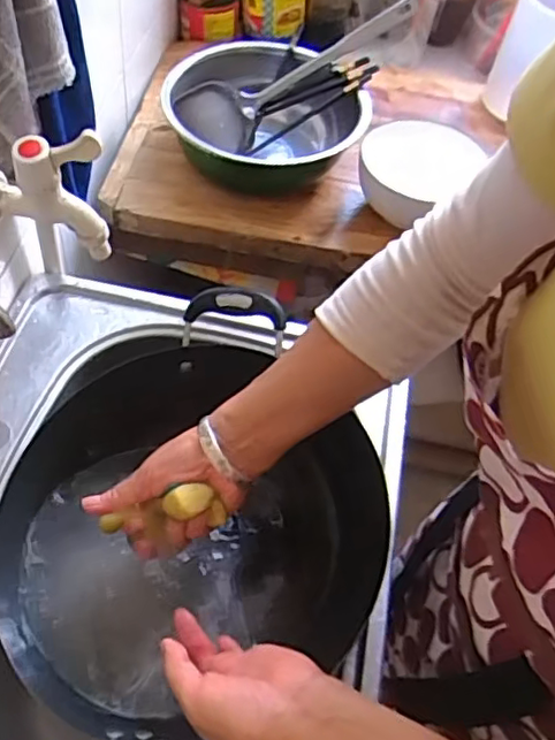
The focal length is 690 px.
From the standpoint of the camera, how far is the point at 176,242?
0.861 meters

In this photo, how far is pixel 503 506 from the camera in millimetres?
337

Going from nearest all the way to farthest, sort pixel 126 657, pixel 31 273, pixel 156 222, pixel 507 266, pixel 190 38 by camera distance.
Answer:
pixel 507 266
pixel 126 657
pixel 31 273
pixel 156 222
pixel 190 38

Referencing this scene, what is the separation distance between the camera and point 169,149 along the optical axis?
36.18 inches

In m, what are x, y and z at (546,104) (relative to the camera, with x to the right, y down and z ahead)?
(0.124, -0.124, 0.334)

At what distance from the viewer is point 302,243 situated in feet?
2.742

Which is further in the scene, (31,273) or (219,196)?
(219,196)

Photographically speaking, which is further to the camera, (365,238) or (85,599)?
(365,238)

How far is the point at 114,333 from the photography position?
2.246 ft

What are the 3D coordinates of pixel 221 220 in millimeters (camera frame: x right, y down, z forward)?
(-71, -186, 846)

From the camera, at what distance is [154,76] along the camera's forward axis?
1025 mm

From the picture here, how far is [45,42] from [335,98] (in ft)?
1.646

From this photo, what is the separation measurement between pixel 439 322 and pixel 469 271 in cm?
5.5

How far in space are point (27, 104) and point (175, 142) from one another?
468 millimetres

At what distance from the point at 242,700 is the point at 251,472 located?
17.1 cm

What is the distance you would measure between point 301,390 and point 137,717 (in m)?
0.278

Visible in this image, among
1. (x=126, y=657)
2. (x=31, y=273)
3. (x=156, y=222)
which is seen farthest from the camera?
(x=156, y=222)

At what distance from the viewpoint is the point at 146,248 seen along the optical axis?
0.899 metres

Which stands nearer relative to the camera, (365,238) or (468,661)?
(468,661)

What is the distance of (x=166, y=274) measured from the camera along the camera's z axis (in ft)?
3.316

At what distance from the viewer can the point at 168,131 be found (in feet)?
3.061

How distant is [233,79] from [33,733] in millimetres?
778

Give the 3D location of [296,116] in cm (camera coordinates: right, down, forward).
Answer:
(2.3, -33.8, 91.8)
